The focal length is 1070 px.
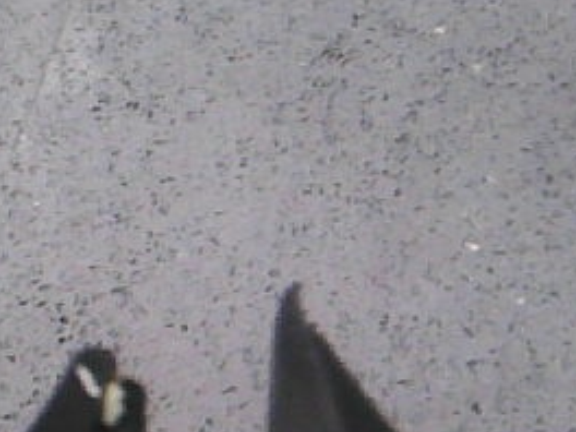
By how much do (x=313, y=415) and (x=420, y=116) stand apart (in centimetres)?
23.0

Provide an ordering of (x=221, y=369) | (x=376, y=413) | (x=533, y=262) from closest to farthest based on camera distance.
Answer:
(x=376, y=413)
(x=221, y=369)
(x=533, y=262)

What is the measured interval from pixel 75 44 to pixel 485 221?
5.17 inches

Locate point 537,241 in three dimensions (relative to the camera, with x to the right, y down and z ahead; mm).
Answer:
(67, 6, 302)

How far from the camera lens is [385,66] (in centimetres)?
32.6

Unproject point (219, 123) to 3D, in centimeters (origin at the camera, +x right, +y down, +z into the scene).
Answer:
(-2.0, -2.7, 31.2)

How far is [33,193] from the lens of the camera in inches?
11.69

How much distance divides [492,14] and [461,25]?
1.1cm

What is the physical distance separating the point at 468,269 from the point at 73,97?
0.12 metres

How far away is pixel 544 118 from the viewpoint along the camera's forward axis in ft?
1.05

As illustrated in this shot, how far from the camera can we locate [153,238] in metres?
0.29

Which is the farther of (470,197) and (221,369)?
(470,197)

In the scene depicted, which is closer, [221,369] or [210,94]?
[221,369]

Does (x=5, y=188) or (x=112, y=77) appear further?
(x=112, y=77)

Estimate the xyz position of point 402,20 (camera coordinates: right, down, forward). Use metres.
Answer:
(0.035, -0.061, 0.335)

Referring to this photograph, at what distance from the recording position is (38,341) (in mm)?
277

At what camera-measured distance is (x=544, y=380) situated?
284mm

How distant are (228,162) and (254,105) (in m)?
0.02

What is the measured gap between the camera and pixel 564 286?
297mm

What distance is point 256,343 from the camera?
0.924ft

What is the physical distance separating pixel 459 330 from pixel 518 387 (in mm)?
20

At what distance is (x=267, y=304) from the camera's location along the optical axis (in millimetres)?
287

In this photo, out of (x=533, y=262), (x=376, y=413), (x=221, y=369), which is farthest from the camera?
(x=533, y=262)
